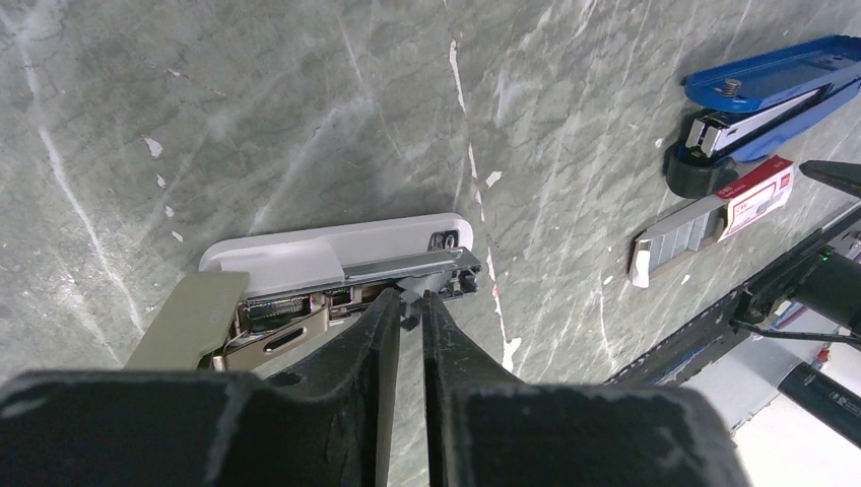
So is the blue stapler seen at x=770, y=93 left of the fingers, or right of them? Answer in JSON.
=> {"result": "right"}
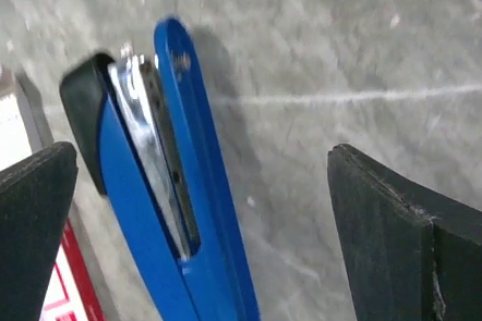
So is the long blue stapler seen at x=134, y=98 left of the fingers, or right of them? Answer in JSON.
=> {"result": "left"}
